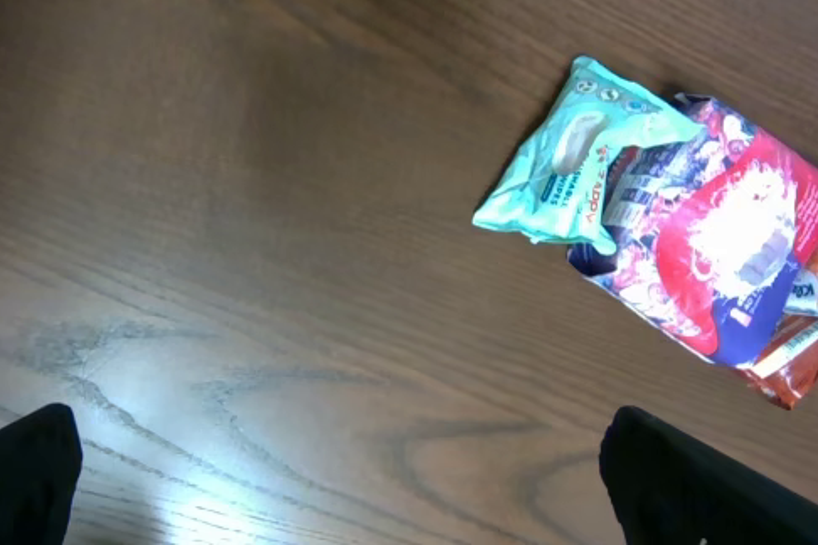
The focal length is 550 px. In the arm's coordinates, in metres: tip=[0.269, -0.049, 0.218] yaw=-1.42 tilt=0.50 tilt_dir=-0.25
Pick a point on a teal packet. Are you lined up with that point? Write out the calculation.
Teal packet: at (608, 116)
Spot straight below the gripper: (256, 300)
Offset right in the image ≈ 0.191 m
Offset up in the image ≈ 0.107 m
Image right, in the arm's axes = (cos(yaw), sin(yaw)) = (cos(-1.42), sin(-1.42)) = (0.150, -0.989)
Image up, in the arm's axes = (-sin(yaw), cos(yaw)) = (0.989, 0.150)
Move = offset right × image right + offset up × image up = 0.191 × (0.150, -0.989) + 0.107 × (0.989, 0.150) = (0.134, -0.173) m
New position = tip + move = (0.269, -0.049) + (0.134, -0.173) = (0.403, -0.222) m
Length of the move = √(0.134² + (-0.173)²) = 0.219 m
Lined up (within 0.02 m)? 0.219 ≥ 0.02, so no
